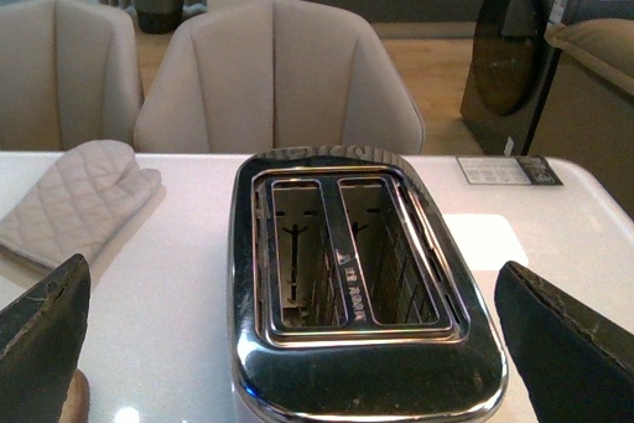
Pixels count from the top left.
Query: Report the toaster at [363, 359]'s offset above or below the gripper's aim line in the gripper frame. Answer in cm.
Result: 14.8 cm down
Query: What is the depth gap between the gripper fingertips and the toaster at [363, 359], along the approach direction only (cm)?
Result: 9.6 cm
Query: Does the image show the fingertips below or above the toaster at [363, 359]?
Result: above
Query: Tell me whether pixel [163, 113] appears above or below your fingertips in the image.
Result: above
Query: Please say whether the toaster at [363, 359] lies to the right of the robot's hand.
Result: yes
